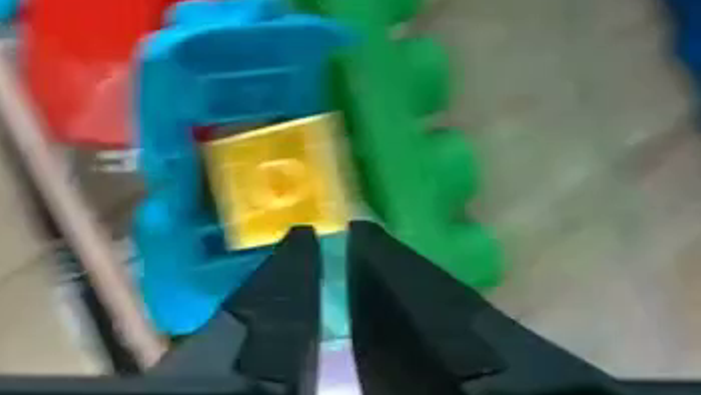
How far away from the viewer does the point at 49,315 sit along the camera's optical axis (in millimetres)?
216

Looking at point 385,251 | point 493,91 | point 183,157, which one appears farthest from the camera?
point 493,91

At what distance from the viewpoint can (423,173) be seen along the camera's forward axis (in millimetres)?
206

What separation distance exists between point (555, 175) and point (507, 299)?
1.95 inches

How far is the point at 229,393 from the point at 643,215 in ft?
0.83

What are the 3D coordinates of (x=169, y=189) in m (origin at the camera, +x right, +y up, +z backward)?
(-0.050, 0.002, -0.174)

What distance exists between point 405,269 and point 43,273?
17.0 centimetres

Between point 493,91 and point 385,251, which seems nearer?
point 385,251

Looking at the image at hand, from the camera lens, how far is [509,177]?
9.73 inches

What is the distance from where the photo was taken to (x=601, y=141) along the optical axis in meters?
0.25

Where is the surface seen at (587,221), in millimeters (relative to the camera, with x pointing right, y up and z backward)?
(88, -8, -256)

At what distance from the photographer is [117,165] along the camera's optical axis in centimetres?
20.8

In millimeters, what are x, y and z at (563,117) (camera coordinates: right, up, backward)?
(78, 30, -249)

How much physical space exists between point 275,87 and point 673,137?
16.4 centimetres

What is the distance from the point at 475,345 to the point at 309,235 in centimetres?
3.6

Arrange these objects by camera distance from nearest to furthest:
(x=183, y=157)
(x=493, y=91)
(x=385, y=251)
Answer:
(x=385, y=251), (x=183, y=157), (x=493, y=91)

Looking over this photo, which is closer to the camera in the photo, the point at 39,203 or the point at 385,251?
the point at 385,251

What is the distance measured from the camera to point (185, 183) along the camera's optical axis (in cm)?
17.6

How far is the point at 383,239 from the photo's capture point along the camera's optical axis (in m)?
0.10

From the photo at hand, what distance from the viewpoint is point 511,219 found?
0.25m

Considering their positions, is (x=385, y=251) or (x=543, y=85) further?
(x=543, y=85)

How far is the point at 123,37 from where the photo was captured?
0.575 feet

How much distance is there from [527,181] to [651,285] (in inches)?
2.60
